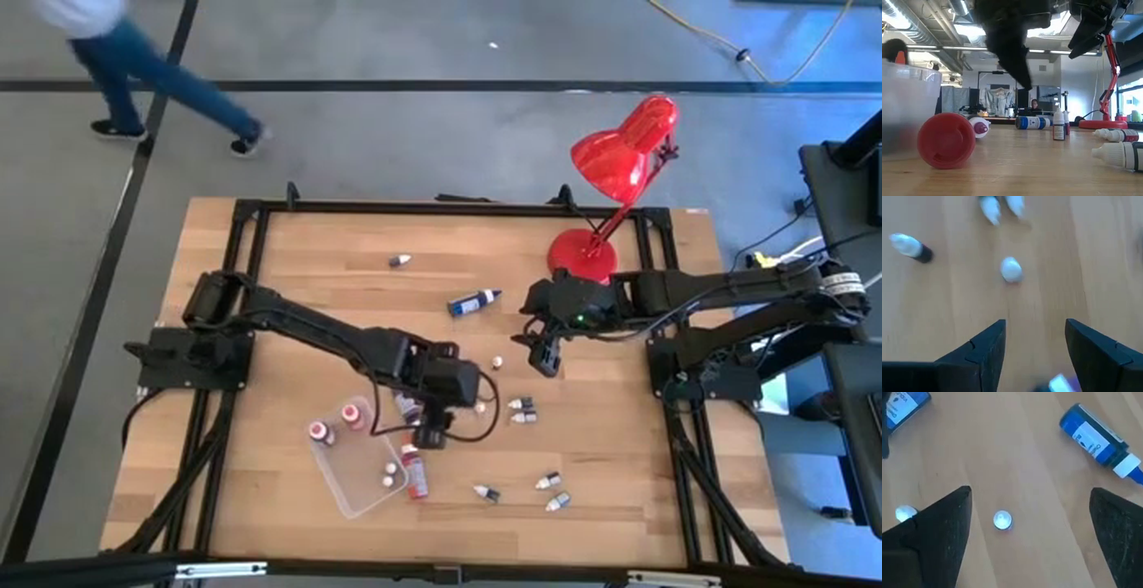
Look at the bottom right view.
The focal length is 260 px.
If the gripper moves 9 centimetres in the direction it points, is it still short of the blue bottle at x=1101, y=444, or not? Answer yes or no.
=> Yes.
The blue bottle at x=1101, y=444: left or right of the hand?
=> Right.
